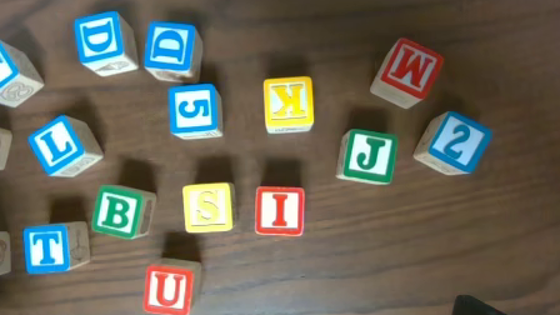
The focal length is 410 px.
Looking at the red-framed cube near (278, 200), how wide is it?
roughly 2.9 centimetres

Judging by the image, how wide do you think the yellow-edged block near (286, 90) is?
Looks like 2.9 centimetres.

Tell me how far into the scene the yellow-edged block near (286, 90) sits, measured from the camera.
It's 25.3 centimetres away.

